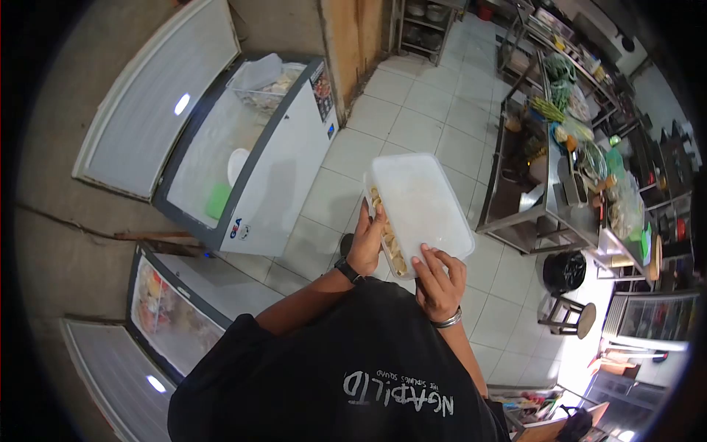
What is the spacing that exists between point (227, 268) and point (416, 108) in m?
1.913

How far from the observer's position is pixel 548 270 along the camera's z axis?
1.331 m

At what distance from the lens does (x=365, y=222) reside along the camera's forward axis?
44.8cm

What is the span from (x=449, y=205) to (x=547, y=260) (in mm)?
1651

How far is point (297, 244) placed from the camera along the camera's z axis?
1469mm

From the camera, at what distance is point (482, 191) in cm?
150.5

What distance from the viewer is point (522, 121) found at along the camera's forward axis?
1.340 m

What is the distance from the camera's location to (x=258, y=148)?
84.3 cm

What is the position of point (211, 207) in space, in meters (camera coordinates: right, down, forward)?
(-0.904, -0.091, 1.144)

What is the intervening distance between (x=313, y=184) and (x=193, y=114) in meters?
0.937

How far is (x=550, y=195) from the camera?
0.758 meters

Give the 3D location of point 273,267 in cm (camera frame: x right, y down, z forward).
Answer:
(-61.3, 31.7, 147.0)

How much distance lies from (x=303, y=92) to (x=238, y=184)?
52.4cm

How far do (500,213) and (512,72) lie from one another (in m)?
1.644

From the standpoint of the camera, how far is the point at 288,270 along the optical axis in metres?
1.492

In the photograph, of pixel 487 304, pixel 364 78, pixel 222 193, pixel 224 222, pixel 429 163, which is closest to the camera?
pixel 429 163

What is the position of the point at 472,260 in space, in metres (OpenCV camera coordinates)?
(0.779, 0.267, 1.455)

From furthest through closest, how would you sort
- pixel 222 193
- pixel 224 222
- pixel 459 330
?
pixel 222 193 → pixel 224 222 → pixel 459 330

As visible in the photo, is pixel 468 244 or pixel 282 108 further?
pixel 282 108

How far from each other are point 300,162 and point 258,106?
43.2 centimetres

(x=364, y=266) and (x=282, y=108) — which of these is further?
(x=282, y=108)

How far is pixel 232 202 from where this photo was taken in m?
0.817

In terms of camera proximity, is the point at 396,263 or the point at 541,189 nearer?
the point at 396,263
